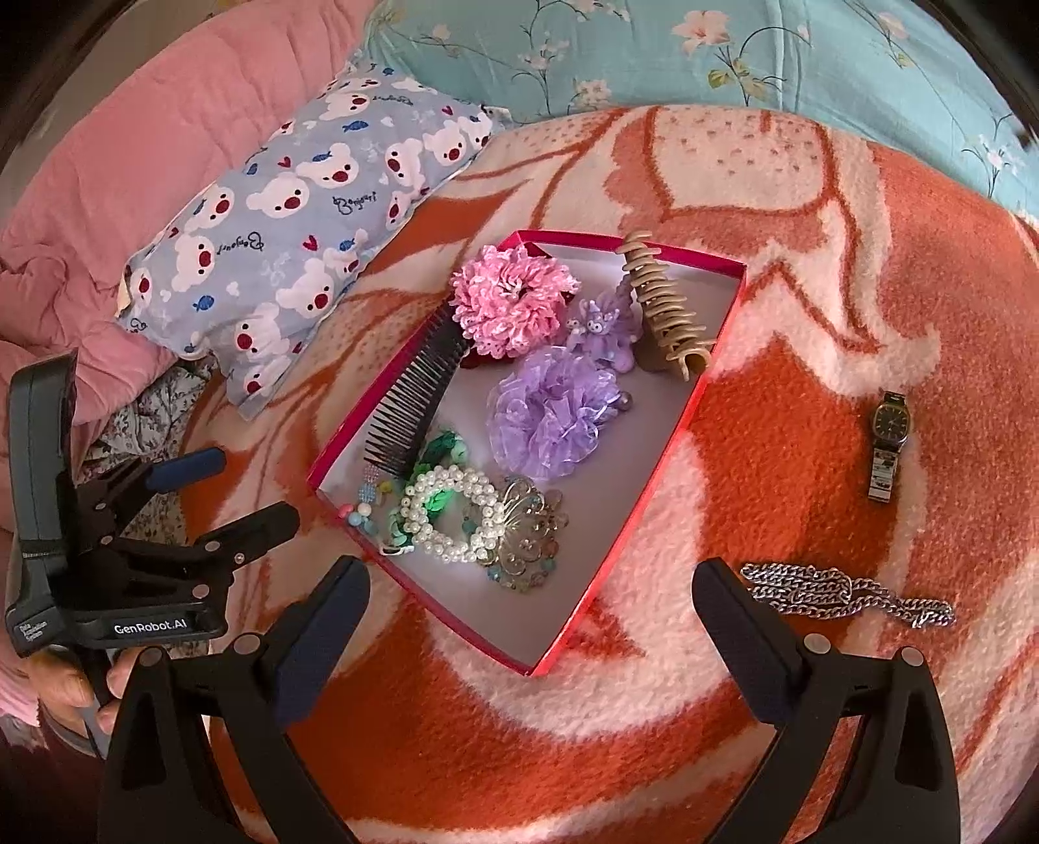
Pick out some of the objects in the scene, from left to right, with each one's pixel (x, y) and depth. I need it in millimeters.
- blue bear print pillow: [247, 274], 332 mm
- black comb: [400, 424], 273 mm
- green hair tie: [448, 448], 248 mm
- white pearl bracelet: [474, 484], 222 mm
- pink flower scrunchie: [510, 302], 262 mm
- purple scrunchie: [545, 418], 214 mm
- red shallow box: [606, 496], 209 mm
- purple bear hair tie: [607, 325], 235 mm
- silver metal chain: [808, 591], 161 mm

